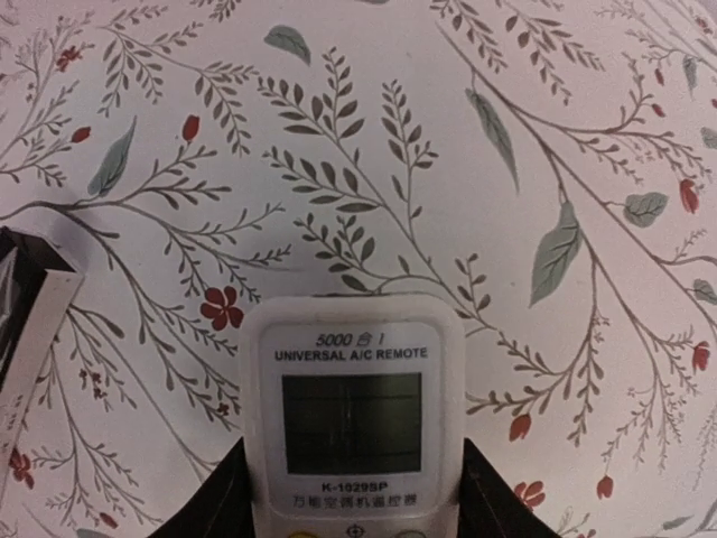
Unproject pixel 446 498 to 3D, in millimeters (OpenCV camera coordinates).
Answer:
(21, 53, 74)

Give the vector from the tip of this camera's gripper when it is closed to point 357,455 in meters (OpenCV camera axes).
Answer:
(0.000, -0.012, -0.020)

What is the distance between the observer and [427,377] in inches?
2.96

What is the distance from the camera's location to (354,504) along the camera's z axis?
0.07 meters

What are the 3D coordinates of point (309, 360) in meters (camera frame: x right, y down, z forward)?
(-0.009, 0.019, 0.075)

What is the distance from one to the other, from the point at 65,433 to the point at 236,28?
0.559 ft

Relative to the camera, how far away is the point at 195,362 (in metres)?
0.11

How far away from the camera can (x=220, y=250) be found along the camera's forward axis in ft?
0.38

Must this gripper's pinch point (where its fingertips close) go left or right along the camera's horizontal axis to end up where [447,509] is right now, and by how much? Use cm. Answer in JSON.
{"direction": "right", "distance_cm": 2.1}

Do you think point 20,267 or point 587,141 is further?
point 587,141

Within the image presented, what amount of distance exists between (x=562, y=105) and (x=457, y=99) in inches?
1.81

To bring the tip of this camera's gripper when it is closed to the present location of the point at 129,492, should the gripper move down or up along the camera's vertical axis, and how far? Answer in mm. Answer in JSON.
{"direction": "down", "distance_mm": 33}

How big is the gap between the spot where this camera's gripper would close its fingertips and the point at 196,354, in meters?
0.06

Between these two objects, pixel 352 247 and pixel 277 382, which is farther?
pixel 352 247

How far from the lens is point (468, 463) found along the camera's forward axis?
7.7 centimetres

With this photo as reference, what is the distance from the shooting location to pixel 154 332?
0.372 ft

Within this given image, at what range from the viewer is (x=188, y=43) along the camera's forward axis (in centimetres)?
12.4

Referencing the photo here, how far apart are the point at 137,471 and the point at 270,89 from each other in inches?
5.71

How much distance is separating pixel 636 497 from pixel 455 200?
0.503 ft

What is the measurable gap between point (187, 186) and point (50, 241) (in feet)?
0.21

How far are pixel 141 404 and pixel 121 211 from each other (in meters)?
0.07

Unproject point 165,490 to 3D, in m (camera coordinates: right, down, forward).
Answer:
(-0.068, 0.081, 0.108)

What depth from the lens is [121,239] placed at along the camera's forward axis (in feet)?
0.38

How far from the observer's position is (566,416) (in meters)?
0.12
